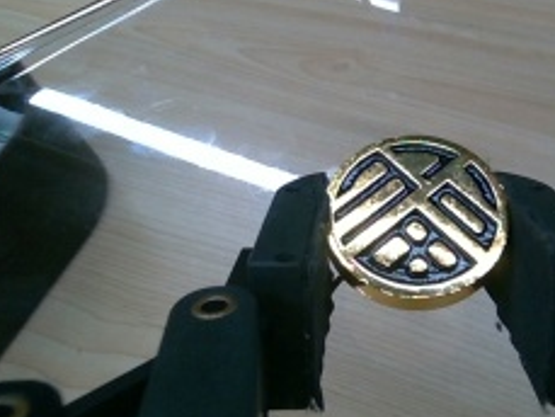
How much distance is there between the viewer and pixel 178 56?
0.313 metres

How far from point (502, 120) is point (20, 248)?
219 millimetres

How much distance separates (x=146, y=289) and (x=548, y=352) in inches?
7.56

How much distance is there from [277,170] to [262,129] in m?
0.028

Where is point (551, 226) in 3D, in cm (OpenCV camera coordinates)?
(4.1, 0.3, 7.4)

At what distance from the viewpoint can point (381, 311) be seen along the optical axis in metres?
0.209

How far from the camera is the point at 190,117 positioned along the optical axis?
0.287 metres

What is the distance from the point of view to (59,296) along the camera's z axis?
0.247m

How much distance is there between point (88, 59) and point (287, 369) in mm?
298

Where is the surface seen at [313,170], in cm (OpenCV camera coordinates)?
(1.8, -1.8, 25.1)

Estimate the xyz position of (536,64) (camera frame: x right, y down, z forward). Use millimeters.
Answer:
(135, -75, 254)

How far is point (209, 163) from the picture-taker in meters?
0.267

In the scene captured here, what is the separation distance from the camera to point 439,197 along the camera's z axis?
0.091 m

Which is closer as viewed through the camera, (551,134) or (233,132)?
(551,134)

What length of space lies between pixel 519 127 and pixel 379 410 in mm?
145

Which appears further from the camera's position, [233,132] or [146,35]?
[146,35]

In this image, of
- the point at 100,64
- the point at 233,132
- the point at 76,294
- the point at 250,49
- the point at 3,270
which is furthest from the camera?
the point at 100,64

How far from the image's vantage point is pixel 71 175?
24.4 cm

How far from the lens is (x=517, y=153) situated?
231mm

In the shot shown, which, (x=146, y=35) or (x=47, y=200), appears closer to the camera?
(x=47, y=200)

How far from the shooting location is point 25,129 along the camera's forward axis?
218 millimetres

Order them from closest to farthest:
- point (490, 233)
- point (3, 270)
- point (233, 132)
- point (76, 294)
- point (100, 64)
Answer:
point (490, 233)
point (3, 270)
point (76, 294)
point (233, 132)
point (100, 64)

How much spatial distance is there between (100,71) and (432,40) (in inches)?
7.56
